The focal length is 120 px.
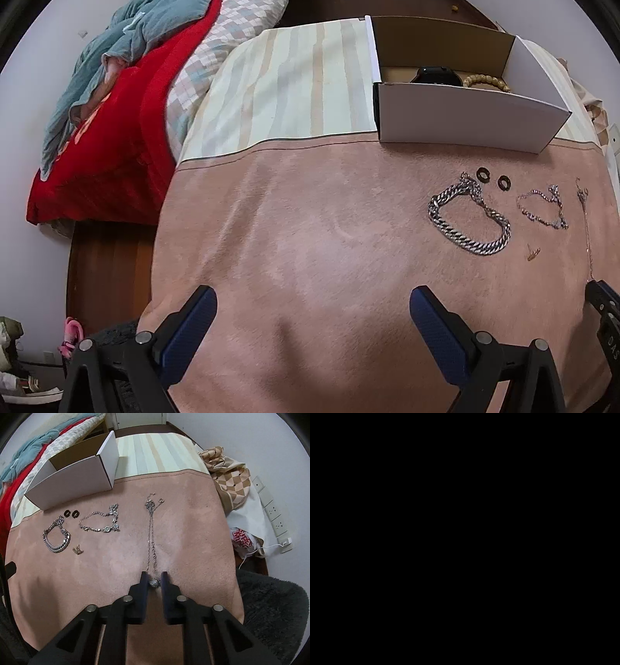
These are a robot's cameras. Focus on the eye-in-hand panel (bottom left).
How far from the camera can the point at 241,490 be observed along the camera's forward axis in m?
0.423

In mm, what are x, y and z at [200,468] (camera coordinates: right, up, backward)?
(93, 151, -189)

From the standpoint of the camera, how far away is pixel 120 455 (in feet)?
0.683

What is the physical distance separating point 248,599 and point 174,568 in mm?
134

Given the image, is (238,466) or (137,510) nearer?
(137,510)

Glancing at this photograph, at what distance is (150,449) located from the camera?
21.3 cm

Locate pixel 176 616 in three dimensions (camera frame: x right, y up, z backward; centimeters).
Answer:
(1.4, -4.7, -6.6)

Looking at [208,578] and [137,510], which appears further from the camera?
[137,510]

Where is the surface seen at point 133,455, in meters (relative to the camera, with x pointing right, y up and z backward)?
(-0.047, 0.194, -0.205)

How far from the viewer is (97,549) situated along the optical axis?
5.48 inches

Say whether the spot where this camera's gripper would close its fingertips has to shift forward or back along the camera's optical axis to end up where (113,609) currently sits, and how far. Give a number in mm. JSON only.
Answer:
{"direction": "back", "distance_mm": 63}

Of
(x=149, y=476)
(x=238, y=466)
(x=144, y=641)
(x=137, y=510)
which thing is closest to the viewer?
(x=144, y=641)

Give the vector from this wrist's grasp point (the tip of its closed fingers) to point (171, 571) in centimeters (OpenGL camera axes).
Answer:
(1.8, 0.7, 0.0)

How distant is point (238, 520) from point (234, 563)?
1.555 feet

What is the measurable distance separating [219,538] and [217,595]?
0.243 feet

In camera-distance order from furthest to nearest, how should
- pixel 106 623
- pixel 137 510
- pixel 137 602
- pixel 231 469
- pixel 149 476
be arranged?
pixel 231 469, pixel 149 476, pixel 137 510, pixel 137 602, pixel 106 623

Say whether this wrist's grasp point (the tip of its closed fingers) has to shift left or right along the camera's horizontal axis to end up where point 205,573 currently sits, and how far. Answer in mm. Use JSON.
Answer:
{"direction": "right", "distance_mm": 58}

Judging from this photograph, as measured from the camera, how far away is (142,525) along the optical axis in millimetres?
148

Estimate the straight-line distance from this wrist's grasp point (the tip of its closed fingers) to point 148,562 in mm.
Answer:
19

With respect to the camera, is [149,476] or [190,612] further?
[149,476]

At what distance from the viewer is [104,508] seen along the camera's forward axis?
15.9 cm

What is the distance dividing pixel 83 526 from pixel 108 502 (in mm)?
51

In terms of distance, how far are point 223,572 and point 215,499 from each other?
0.117 metres

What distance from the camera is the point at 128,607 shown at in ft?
0.237

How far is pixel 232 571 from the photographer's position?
0.126m

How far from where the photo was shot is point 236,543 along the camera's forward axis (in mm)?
471

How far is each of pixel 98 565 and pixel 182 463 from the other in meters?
0.231
